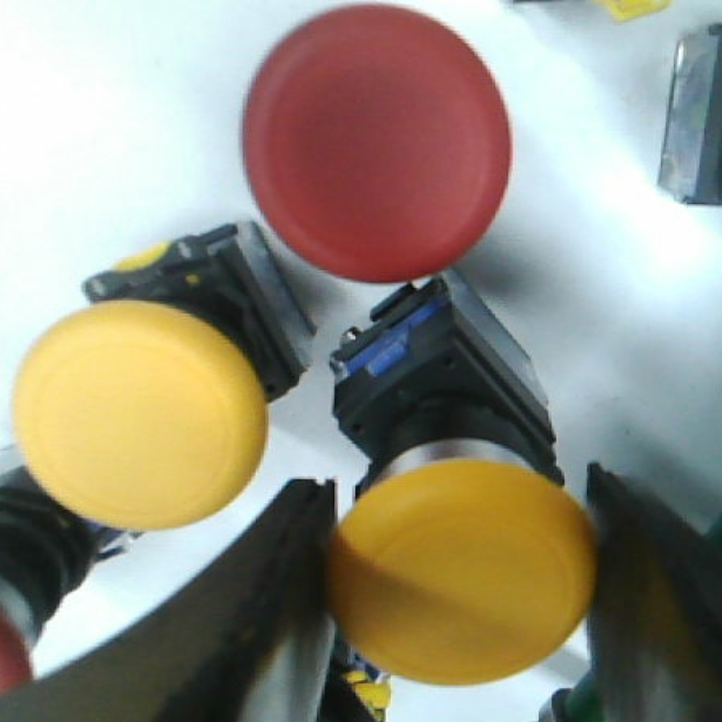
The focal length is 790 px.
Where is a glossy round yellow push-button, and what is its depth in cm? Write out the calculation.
Location: (140, 410)
Edges: (15, 414), (266, 414)
Size in pixels = 266 − 15 = 251 px
Actual size ≈ 3.7 cm
Depth = focal length × actual size / size in pixels = 790 × 3.7 / 251 = 11.6 cm
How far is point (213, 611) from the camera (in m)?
0.08
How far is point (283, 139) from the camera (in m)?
0.11
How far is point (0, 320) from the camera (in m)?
0.19
